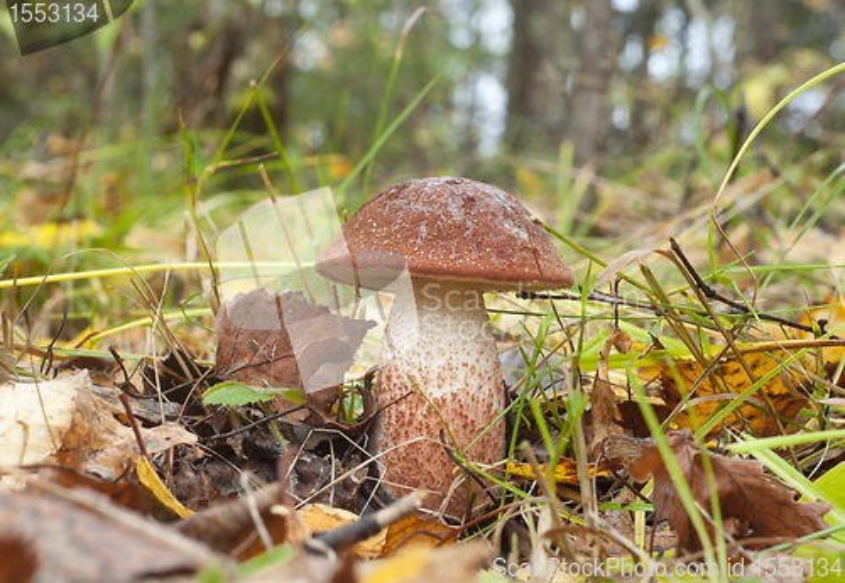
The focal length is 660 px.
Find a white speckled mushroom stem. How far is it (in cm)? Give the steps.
Position in the image: (447, 379)
Endpoints: (431, 509), (443, 281)
Span in pixels = sqrt((443 - 431)^2 + (509 - 281)^2) = 228 px
Real span: about 8.3 cm
Depth = focal length * real span / span in pixels = 660 * 8.3 / 228 = 24.0 cm
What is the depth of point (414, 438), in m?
0.23
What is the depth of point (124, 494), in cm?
14.2
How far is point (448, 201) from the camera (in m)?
0.22
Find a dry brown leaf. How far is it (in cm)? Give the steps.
Position in the image: (730, 485)
Endpoints: (607, 450), (822, 529)
Span in pixels = sqrt((822 - 607)^2 + (529 - 450)^2) = 229 px
Real span: about 5.7 cm
Depth = focal length * real span / span in pixels = 660 * 5.7 / 229 = 16.4 cm
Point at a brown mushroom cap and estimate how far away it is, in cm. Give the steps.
Position in the image: (445, 239)
Endpoints: (340, 232), (553, 245)
Span in pixels = sqrt((553 - 340)^2 + (245 - 232)^2) = 213 px
Real span: about 6.9 cm
Depth = focal length * real span / span in pixels = 660 * 6.9 / 213 = 21.4 cm
